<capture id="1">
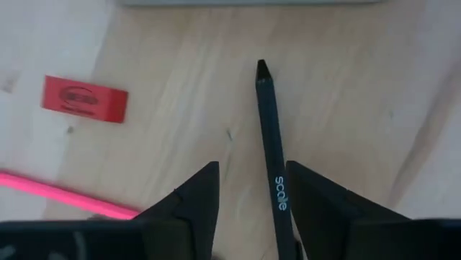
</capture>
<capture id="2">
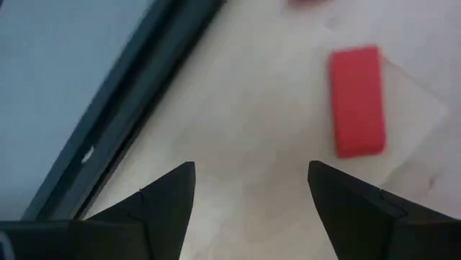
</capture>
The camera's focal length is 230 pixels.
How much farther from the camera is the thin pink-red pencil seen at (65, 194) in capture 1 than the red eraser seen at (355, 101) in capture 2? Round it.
5 cm
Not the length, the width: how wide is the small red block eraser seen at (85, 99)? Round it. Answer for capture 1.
2 cm
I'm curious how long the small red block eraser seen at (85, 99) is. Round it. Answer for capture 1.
5 cm
